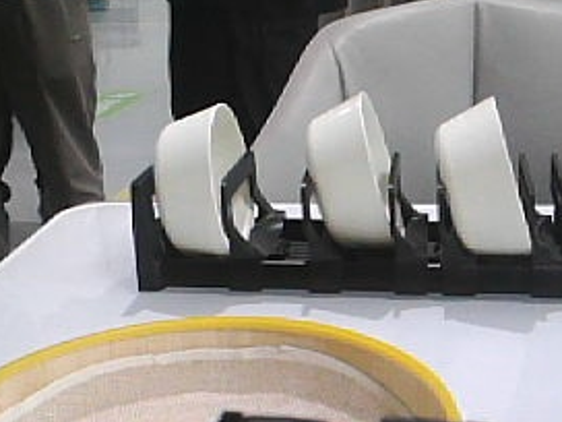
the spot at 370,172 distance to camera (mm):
692
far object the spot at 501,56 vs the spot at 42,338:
spot at 501,56
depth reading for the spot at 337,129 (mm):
714
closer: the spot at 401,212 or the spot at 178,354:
spot at 178,354
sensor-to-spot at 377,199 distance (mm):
698
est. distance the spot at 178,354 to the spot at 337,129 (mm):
254
